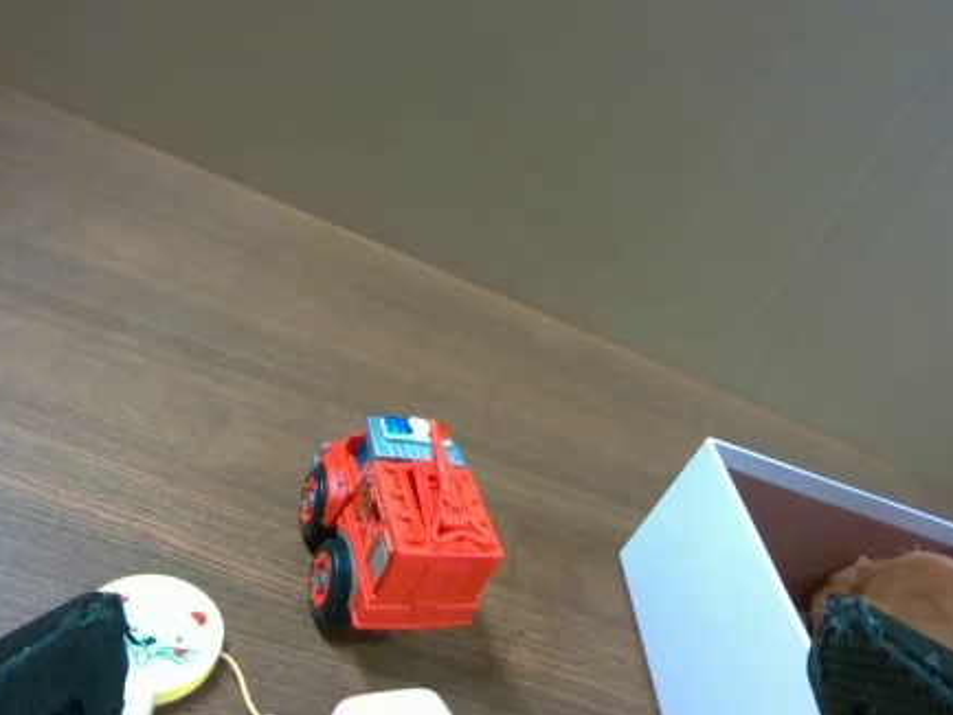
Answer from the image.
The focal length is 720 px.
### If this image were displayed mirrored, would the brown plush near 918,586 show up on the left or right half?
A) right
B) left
B

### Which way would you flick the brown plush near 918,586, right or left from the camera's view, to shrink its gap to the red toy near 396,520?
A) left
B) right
A

